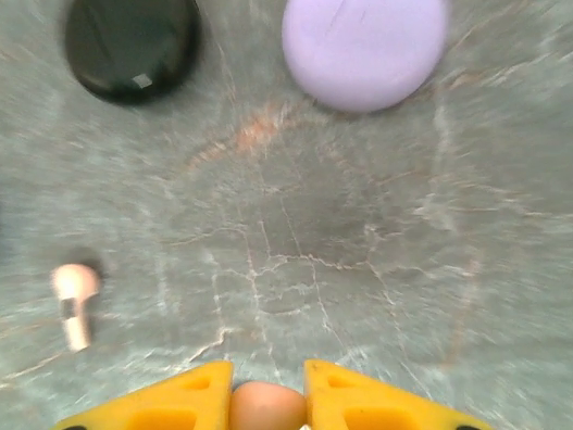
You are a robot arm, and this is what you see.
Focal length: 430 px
Between the pink earbud at pixel x=265, y=414 and the purple disc at pixel x=366, y=34, the lens is nearest to the pink earbud.
A straight line from the pink earbud at pixel x=265, y=414 to the purple disc at pixel x=366, y=34 would be 105 millimeters long.
The camera sees the black disc at pixel x=133, y=32 at a depth of 136 millimeters.
In this image, the depth of the point at x=266, y=70 is roughly 149 millimeters.
In this image, the depth of the point at x=296, y=10 is roughly 129 millimeters.
Looking through the camera, the point at x=482, y=163 is about 139 millimeters away.
The estimated depth of the point at x=448, y=376 from the camera is 142 millimeters.
The point at x=227, y=37 lies at roughly 151 millimeters from the camera.
